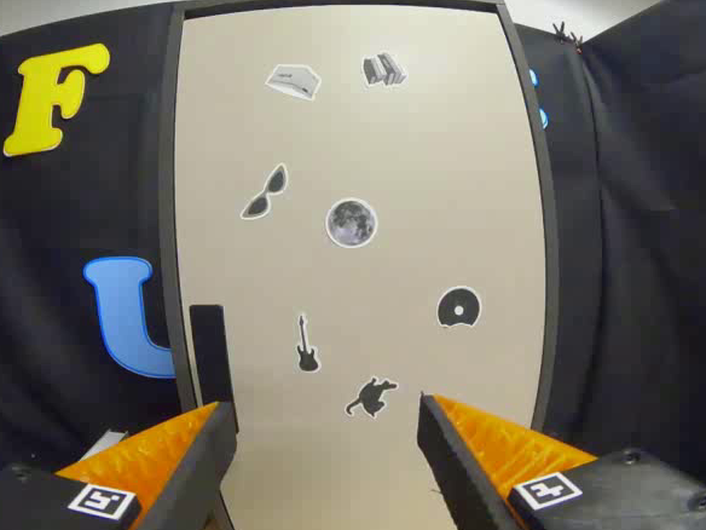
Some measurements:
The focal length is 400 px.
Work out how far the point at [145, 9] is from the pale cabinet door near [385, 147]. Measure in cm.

87.9 centimeters

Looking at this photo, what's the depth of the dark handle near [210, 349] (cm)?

34.3 centimeters

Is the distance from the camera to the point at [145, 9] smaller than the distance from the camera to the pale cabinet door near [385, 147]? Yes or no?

No

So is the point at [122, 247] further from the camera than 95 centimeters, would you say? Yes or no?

No

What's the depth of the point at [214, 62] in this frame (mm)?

324 millimeters

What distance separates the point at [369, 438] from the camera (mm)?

362 millimeters

